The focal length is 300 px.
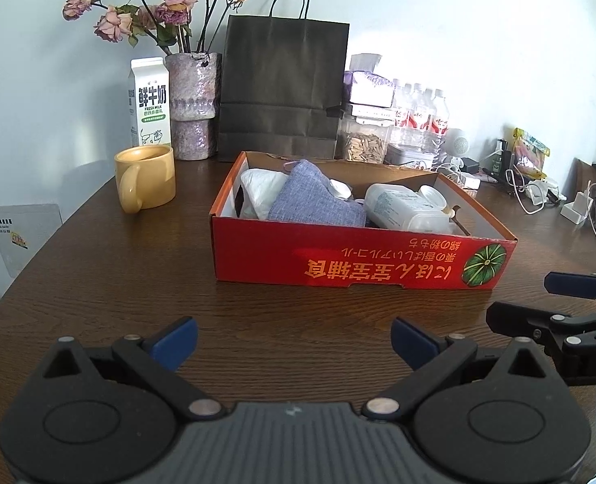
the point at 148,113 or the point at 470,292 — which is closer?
the point at 470,292

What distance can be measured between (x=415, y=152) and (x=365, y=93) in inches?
7.22

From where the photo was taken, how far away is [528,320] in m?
0.121

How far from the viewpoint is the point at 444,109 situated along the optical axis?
0.684m

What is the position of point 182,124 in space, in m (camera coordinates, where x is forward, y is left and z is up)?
(0.584, 0.246, 0.252)

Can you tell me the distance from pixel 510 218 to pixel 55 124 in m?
1.184

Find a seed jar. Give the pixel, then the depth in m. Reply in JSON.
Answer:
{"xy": [364, 142], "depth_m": 0.636}

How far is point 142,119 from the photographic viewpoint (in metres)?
0.502

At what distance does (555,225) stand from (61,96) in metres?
1.352

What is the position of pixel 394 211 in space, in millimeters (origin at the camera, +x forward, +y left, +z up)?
(305, -100, 31)

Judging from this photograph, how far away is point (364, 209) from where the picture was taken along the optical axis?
347 millimetres

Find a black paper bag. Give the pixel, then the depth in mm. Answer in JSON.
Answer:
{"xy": [281, 91], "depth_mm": 576}

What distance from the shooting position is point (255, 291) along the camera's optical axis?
28.6 cm

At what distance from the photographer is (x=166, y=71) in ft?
1.616

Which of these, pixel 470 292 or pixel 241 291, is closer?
pixel 241 291

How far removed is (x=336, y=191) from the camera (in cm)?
33.3

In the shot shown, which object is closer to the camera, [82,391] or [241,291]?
[82,391]

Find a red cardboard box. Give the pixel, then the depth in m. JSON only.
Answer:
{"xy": [362, 263], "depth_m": 0.281}

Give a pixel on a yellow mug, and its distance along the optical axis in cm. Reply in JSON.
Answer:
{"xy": [146, 182], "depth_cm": 38.9}

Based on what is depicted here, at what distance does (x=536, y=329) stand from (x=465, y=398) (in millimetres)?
100

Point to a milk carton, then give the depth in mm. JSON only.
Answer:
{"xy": [149, 103], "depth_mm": 495}

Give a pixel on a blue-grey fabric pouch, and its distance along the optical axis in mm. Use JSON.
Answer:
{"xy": [317, 200], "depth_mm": 312}

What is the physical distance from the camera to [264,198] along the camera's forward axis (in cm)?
31.5
